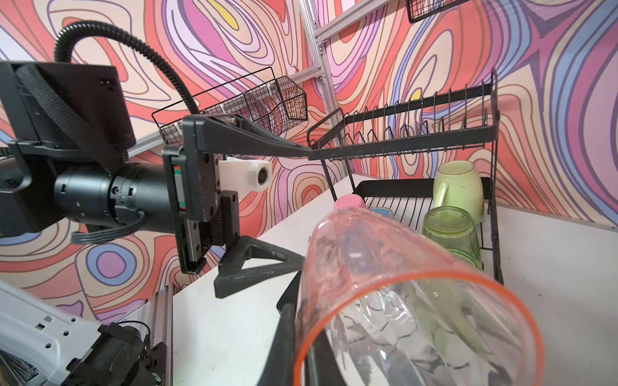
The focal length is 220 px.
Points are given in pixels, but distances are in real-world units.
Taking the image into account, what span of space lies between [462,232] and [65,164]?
1.461 feet

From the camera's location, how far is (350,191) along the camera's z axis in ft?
2.408

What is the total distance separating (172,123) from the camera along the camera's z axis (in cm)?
55.8

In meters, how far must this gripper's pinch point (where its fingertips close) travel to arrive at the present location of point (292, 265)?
0.102

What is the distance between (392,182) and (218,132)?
0.525 meters

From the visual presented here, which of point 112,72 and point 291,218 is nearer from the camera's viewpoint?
point 112,72

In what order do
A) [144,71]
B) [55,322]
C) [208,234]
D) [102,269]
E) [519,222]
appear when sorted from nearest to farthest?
[208,234] < [55,322] < [519,222] < [144,71] < [102,269]

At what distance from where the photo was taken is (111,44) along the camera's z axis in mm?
492

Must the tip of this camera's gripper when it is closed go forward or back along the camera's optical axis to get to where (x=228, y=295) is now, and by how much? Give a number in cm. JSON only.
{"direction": "forward", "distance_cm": 9.1}

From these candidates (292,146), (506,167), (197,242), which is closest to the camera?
(292,146)

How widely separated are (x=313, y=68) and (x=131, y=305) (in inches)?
34.44

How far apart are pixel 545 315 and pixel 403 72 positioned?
0.521 metres

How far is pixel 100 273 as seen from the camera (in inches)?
22.32

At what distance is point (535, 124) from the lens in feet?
1.300

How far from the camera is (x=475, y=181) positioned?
0.382 metres

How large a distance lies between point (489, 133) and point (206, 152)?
294mm

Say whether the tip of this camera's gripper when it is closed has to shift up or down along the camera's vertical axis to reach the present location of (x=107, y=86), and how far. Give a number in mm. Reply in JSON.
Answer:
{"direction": "up", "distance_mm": 124}

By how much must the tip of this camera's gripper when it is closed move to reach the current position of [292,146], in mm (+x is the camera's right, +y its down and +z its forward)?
(-2, -82, 64)

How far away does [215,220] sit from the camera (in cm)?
20.8

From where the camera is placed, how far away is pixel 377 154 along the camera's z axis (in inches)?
13.30

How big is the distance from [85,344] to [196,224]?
1.039 feet

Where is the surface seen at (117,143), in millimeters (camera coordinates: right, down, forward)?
(-141, -36, 171)

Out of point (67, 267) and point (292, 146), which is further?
point (67, 267)

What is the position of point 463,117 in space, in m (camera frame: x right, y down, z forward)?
(0.365, -0.153, 0.471)

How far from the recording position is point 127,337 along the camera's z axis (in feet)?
1.129

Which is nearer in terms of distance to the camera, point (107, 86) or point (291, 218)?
point (107, 86)

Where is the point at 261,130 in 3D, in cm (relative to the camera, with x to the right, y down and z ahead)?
(-2.9, -4.8, 17.7)
